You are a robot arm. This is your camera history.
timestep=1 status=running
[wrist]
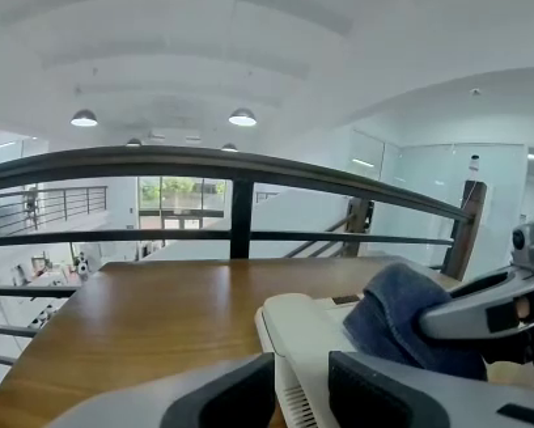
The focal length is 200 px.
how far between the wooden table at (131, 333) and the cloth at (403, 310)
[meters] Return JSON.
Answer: {"result_m": 0.34}
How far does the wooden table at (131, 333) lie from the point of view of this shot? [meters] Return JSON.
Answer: {"result_m": 0.23}
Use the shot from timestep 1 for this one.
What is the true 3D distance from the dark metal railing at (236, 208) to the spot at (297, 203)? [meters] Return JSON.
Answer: {"result_m": 1.92}
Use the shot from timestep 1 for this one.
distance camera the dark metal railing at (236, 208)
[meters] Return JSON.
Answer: {"result_m": 0.61}
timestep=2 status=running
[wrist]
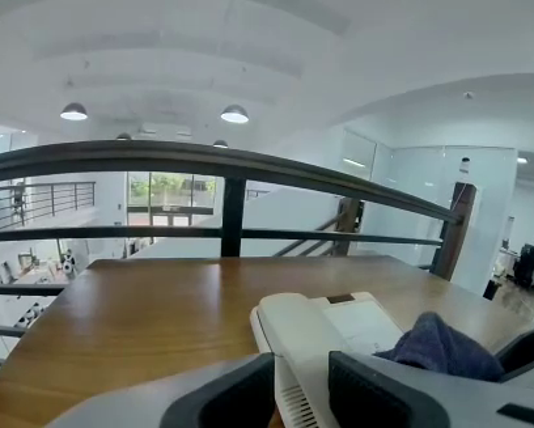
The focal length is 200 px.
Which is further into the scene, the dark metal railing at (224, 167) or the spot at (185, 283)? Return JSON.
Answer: {"result": "dark metal railing at (224, 167)"}
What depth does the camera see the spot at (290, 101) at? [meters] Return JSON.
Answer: {"result_m": 5.08}
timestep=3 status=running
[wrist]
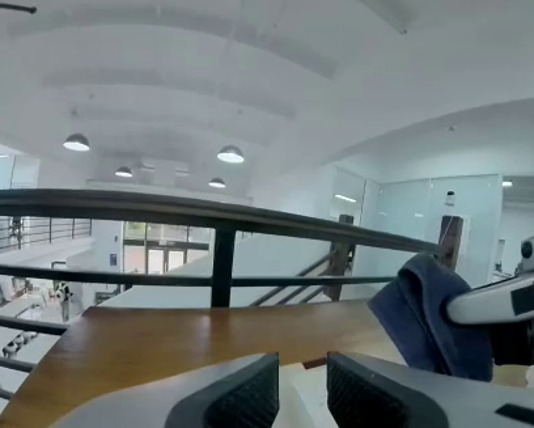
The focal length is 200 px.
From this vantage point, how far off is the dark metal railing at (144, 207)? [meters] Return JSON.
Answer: {"result_m": 0.52}
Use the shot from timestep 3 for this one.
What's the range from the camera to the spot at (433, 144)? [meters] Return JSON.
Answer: {"result_m": 3.59}
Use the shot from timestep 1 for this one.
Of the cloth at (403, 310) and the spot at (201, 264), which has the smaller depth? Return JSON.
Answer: {"result": "cloth at (403, 310)"}
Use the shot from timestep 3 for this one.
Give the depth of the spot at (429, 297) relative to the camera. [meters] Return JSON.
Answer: {"result_m": 0.11}
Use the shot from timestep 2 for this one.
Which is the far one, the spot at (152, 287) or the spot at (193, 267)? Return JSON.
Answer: {"result": "spot at (193, 267)"}
